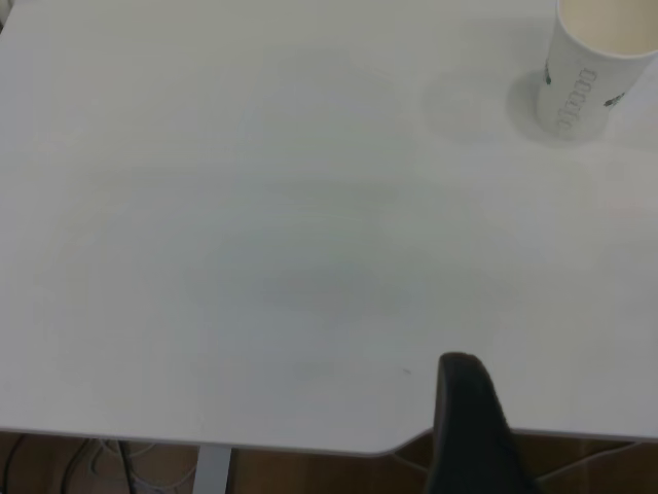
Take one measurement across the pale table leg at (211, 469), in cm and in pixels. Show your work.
Actual size ≈ 5.9 cm
Edge pixels: (197, 468), (227, 472)
Apparent size = √((227 - 197)² + (472 - 468)²) = 30 px
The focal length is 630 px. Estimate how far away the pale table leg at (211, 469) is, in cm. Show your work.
Distance from the camera = focal length · actual size / apparent size = 630 · 5.9 / 30 = 123.9 cm
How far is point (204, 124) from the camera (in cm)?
56.5
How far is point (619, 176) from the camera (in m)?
0.538
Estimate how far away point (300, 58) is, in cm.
59.9
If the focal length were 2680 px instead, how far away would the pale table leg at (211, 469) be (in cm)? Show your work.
Distance from the camera = focal length · actual size / apparent size = 2680 · 5.9 / 30 = 527.1 cm
